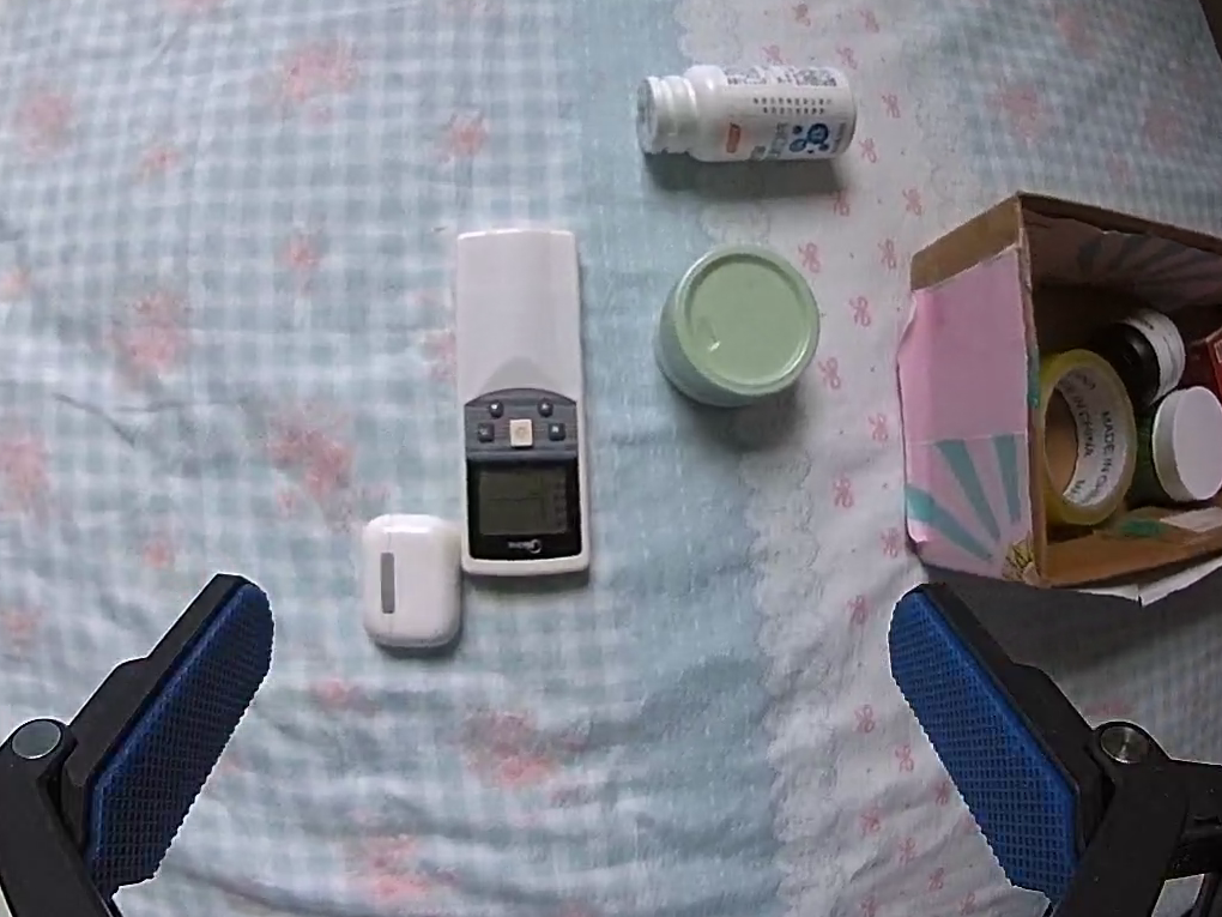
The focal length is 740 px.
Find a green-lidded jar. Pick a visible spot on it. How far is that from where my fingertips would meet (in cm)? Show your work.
Where the fingertips would meet: pixel (581, 576), depth: about 13.1 cm
Green-lidded jar: pixel (737, 341), depth: about 33.2 cm
Ahead = object depth - fingertip depth = 33.2 - 13.1 = 20.1 cm
Right of the fingertips: about 7.0 cm
Down from the fingertips: about -5.4 cm
Distance = sqrt(ahead^2 + right^2 + down^2) = sqrt(20.1^2 + 7.0^2 + (-5.4)^2) = 22.0 cm
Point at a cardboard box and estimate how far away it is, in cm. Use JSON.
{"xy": [965, 410], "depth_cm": 33.2}
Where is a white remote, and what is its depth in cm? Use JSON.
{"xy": [521, 404], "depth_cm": 33.9}
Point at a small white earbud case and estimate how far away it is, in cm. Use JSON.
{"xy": [411, 580], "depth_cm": 32.1}
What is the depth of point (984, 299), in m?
0.319
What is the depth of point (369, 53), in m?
0.366
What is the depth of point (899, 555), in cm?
36.4
